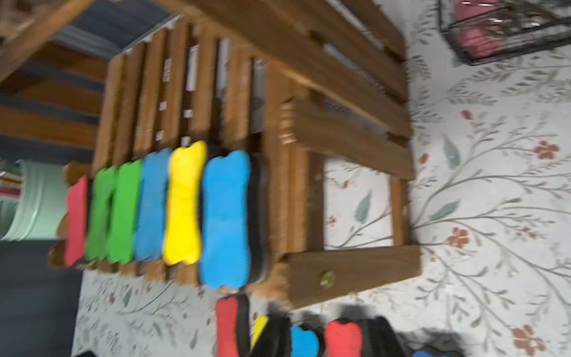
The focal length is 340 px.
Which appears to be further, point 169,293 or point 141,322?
point 141,322

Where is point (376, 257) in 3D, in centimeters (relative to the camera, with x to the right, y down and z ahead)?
(6.2, 4.9, 22.6)

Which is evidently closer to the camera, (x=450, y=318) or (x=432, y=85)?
(x=450, y=318)

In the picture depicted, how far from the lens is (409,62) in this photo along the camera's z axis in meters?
0.31

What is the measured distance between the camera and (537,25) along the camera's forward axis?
218 millimetres

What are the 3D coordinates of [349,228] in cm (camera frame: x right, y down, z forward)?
(6.6, 4.5, 33.6)

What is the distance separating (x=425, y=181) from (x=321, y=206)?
0.455ft

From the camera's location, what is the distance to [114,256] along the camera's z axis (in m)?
0.28

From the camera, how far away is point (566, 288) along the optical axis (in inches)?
8.47

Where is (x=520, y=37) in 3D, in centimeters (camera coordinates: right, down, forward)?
(19.2, -10.7, 24.3)

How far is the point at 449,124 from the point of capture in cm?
27.8

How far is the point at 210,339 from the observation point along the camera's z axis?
453 mm

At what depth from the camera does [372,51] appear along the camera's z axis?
0.25 meters

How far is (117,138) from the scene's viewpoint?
35.2cm

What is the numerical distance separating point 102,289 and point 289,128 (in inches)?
23.88

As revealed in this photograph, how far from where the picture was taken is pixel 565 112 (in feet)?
0.73

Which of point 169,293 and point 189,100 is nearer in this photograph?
point 189,100

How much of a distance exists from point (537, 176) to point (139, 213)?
295mm

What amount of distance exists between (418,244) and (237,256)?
0.17m

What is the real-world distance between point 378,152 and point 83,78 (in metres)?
0.35

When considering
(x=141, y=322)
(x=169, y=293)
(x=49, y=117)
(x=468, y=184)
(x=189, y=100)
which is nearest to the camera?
(x=468, y=184)

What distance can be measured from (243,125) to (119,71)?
221 mm

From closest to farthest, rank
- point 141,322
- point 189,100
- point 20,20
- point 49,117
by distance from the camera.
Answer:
point 20,20 < point 189,100 < point 49,117 < point 141,322
